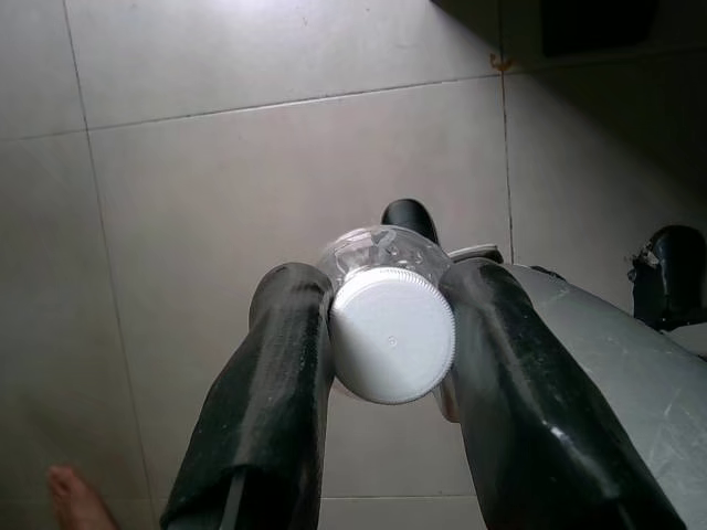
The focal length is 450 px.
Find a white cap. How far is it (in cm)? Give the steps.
Position in the image: (391, 320)
Endpoints: (386, 268), (400, 402)
Apparent size = √((400 - 386)² + (402 - 268)²) = 135 px
Actual size ≈ 2.7 cm
Depth = focal length · actual size / apparent size = 450 · 2.7 / 135 = 9.0 cm
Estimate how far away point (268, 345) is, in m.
0.066
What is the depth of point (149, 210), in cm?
66.0
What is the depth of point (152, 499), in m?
0.743
